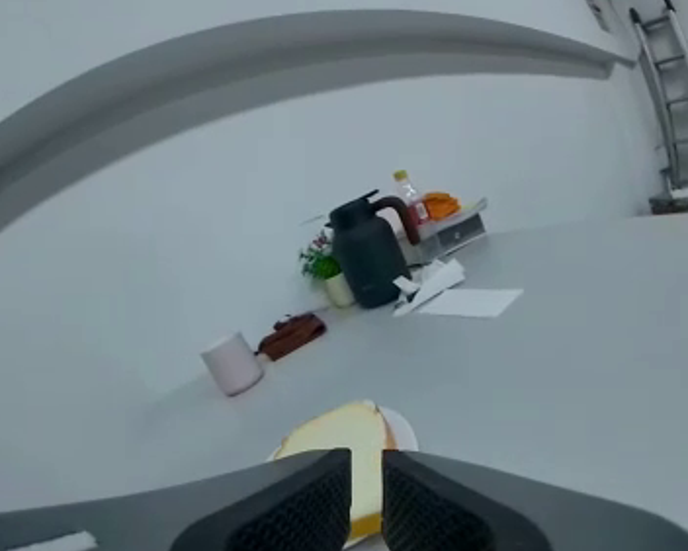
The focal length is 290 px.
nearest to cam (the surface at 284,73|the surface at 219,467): the surface at 219,467
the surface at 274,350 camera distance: 23 inches
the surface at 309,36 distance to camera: 28 inches
